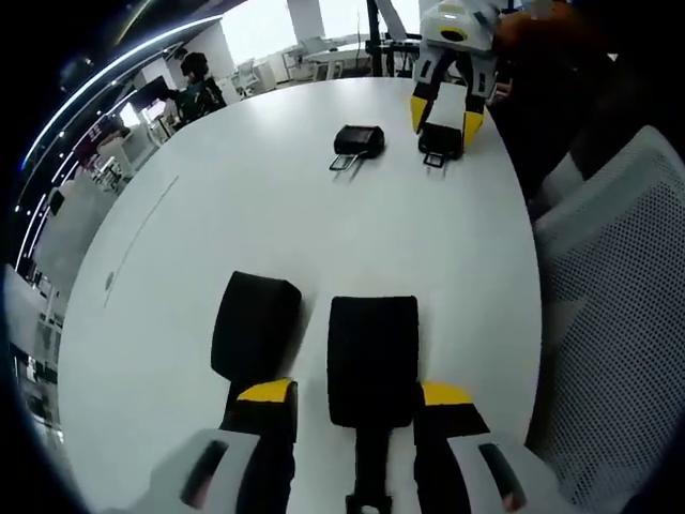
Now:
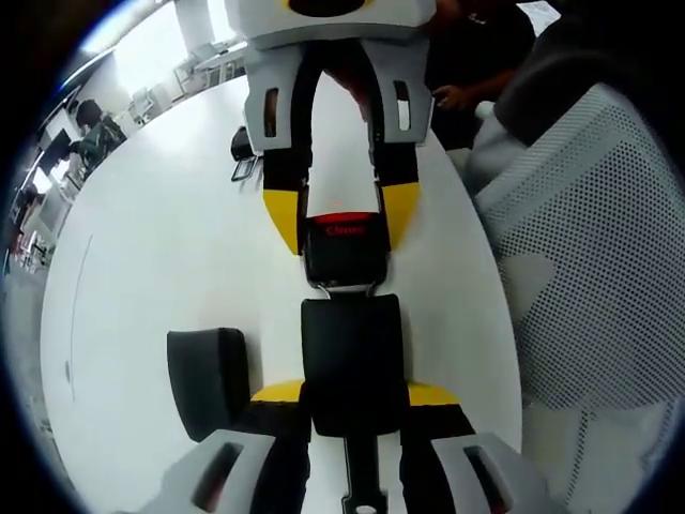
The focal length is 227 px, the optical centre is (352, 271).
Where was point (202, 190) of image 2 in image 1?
[298, 168]
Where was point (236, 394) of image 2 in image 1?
[271, 348]
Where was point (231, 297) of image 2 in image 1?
[300, 264]
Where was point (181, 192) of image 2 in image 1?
[276, 165]
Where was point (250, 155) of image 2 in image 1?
[351, 153]
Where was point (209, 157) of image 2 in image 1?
[309, 143]
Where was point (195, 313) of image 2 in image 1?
[261, 268]
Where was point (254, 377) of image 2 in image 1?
[294, 338]
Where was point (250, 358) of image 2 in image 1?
[298, 320]
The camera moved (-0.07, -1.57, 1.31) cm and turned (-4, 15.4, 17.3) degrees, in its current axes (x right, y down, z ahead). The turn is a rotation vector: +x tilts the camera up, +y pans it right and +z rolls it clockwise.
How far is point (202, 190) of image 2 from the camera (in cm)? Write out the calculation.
Match in image 1: (298, 168)
Lens distortion: too large to triangulate
Estimated depth ≈ 18.6 cm
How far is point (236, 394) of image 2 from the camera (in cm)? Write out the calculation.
Match in image 1: (271, 348)
Lens distortion: too large to triangulate
Estimated depth ≈ 10.1 cm
